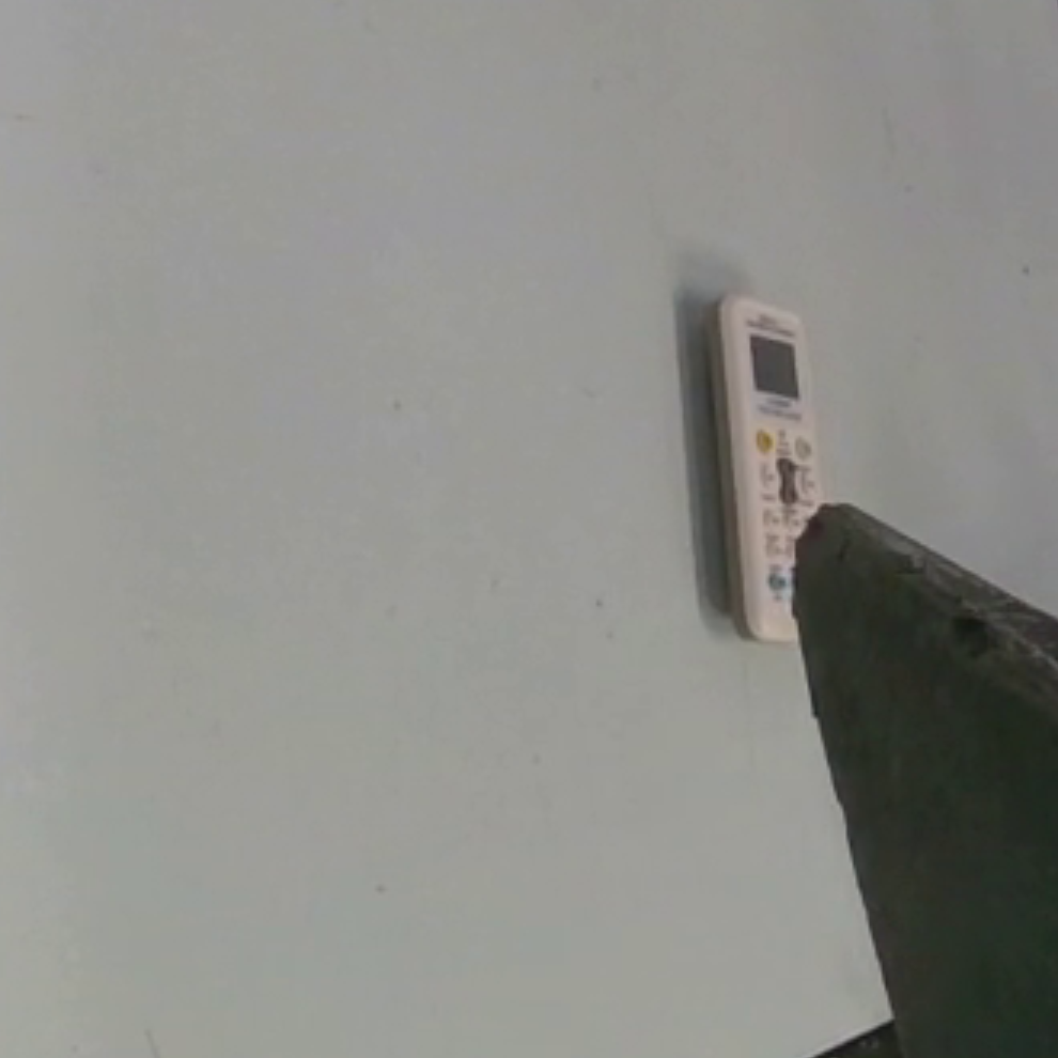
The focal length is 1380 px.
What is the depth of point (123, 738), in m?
0.35
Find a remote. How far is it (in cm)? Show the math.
Position in the image: (774, 466)
Edge pixels: (759, 303), (785, 639)
Apparent span = √((785 − 759)² + (639 − 303)²) = 337 px
Physical span ≈ 12.9 cm
Distance = focal length × physical span / apparent span = 1380 × 12.9 / 337 = 52.8 cm
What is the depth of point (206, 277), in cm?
39.7
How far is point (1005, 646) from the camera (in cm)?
10.5
